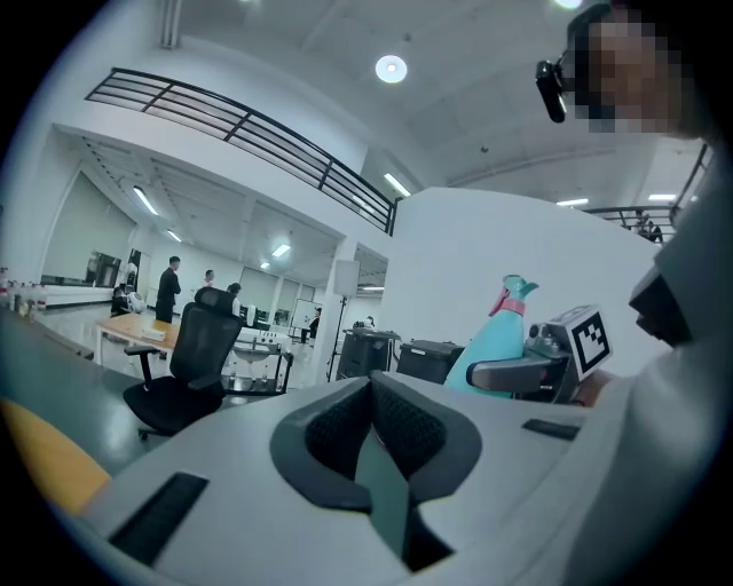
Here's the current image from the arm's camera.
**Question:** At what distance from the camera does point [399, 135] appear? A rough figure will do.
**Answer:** ~308 centimetres

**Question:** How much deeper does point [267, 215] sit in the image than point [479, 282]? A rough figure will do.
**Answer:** ~71 centimetres

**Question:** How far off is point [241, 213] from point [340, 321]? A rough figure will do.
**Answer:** ~253 centimetres

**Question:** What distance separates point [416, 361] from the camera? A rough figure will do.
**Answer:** ~133 centimetres

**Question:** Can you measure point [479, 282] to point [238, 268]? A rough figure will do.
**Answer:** ~663 centimetres

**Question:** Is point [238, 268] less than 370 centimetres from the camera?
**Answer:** No

